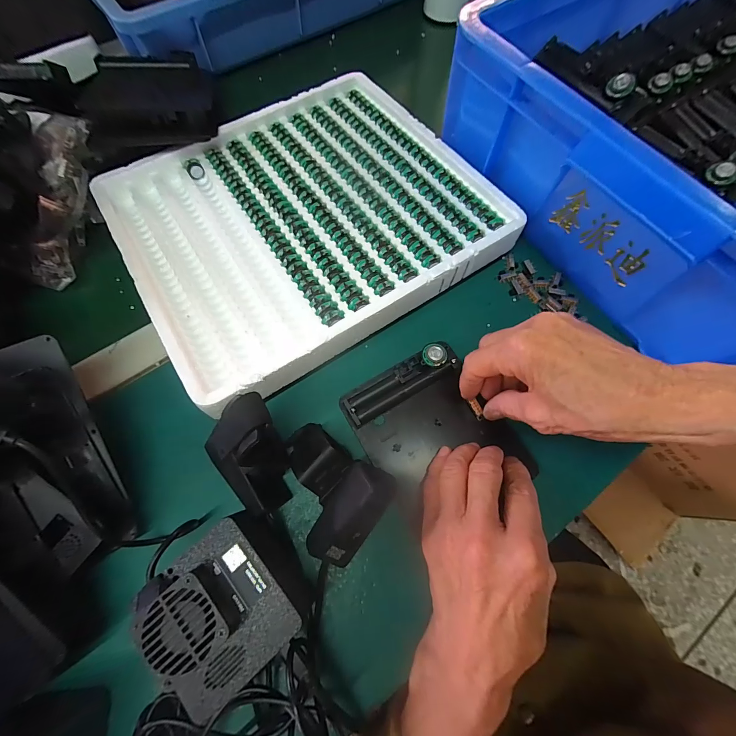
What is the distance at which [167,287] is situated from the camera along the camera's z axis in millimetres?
291

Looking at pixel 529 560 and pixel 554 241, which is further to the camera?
pixel 554 241

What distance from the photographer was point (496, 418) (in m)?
0.243

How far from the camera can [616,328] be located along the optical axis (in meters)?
0.299

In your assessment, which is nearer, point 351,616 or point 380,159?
point 351,616

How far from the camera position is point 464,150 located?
34.7 centimetres

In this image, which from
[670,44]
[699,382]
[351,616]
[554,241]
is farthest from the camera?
[670,44]

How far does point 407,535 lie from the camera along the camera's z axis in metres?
0.235

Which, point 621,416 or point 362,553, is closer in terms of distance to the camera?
point 621,416

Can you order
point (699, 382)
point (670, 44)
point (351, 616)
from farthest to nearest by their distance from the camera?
point (670, 44) > point (351, 616) > point (699, 382)

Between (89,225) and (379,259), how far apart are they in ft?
1.013

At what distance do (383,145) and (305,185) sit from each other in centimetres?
9.9

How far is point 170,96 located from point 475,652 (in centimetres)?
53.6

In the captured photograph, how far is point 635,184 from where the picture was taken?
0.211 m

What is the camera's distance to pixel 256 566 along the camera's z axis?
0.185m

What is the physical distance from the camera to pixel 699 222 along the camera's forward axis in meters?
0.194

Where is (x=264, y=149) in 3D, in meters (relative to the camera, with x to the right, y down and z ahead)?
(-0.110, -0.232, 0.342)

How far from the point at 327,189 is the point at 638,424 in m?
0.311

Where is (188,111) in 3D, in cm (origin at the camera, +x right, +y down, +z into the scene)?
(-17.9, -25.6, 32.2)

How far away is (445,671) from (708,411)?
0.198 metres

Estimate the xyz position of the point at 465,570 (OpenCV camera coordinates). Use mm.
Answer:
(55, 114, 182)

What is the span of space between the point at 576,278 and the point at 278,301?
0.920 ft

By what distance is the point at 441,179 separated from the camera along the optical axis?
321 millimetres
